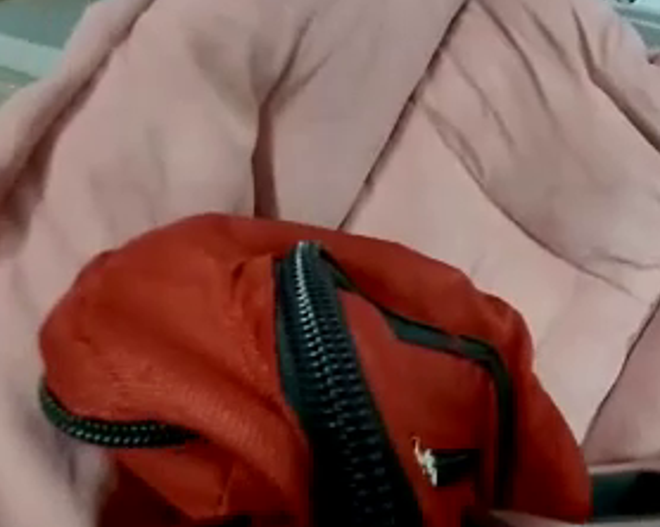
How far is pixel <442, 238> from me, looking through this camera? Answer: 0.292m.
Check if pixel <119, 350> is closer to camera than pixel <165, 153>. (yes/no) Answer: Yes.
Find the depth of pixel <191, 252>. Answer: 0.118m.
How much more distant from the viewpoint is pixel <252, 96> than pixel <46, 136>? Answer: 0.062m.
Between pixel <252, 96> and pixel <442, 238>, what's the distance? Answer: 0.189m.
What's the camera's distance to pixel <639, 214>? Answer: 0.264m.
Estimate the true distance between pixel <639, 214> and pixel <119, 350>. Answer: 0.387m.
I want to know how far pixel <46, 136> is from pixel <165, 153>. Answer: 0.043m.
